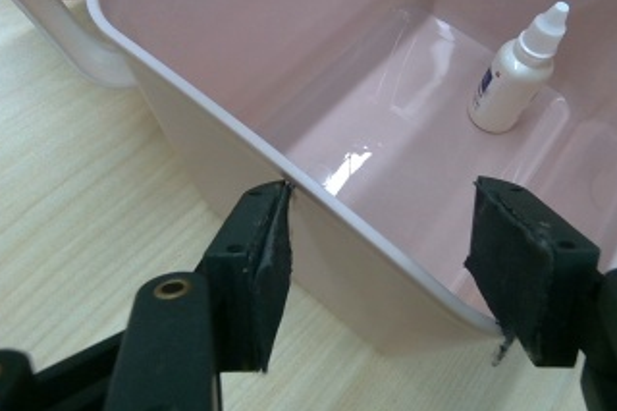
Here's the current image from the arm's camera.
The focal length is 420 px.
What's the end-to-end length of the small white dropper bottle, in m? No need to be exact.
roughly 0.08 m
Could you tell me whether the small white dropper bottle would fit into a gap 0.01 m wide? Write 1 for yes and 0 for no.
0
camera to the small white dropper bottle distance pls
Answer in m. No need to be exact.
roughly 0.22 m
